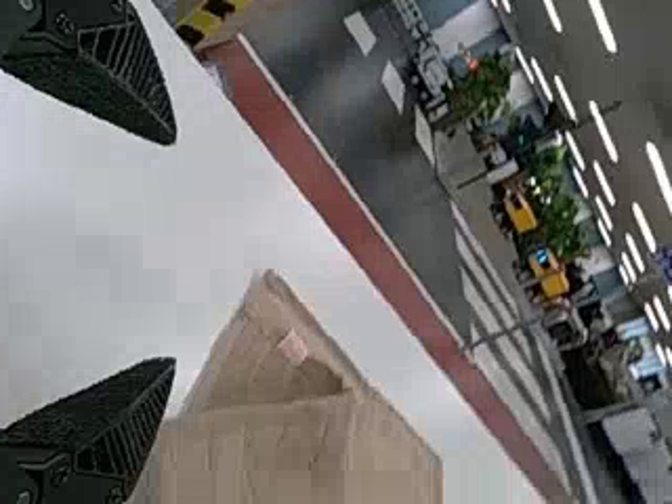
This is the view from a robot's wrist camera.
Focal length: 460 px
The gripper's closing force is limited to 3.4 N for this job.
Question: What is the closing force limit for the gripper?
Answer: 3.4 N

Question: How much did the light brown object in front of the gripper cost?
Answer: I can't tell its price from the photo.

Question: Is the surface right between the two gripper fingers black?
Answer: No, it is white

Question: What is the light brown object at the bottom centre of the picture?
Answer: An open bag or pouch

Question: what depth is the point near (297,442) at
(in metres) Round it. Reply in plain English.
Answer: The camera is separated from the point near (297,442) by 0.32m.

